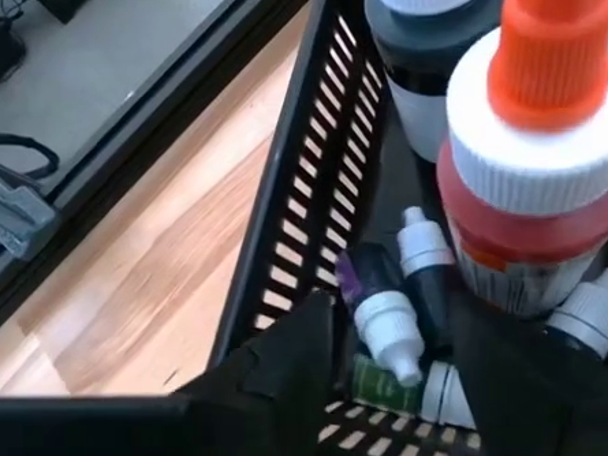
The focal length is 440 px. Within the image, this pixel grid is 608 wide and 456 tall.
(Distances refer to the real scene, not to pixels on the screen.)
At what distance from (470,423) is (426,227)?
0.057 m

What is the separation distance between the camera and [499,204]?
0.205 ft

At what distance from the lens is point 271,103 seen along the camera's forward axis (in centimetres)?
20.6

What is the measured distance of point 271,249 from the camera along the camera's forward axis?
12.3 cm

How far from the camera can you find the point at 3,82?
1.912 metres

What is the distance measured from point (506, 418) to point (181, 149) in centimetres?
18.3

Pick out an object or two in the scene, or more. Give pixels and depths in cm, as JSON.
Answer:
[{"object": "black basket", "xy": [271, 266], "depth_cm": 12.3}]

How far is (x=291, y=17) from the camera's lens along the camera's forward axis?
219 millimetres

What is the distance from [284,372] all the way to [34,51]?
2.259 m

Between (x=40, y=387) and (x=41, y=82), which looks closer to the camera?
(x=40, y=387)

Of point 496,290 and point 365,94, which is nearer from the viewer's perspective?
point 496,290

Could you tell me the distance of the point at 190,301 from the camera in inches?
7.23

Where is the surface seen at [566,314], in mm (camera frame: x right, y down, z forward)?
(71, 24, 113)

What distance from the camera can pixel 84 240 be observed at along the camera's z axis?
216 mm

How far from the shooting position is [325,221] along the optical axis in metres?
0.145

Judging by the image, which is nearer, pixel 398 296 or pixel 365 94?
pixel 398 296

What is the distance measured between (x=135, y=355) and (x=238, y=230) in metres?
0.065

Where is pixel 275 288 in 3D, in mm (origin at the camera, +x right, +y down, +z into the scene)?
(-8, 17, 124)
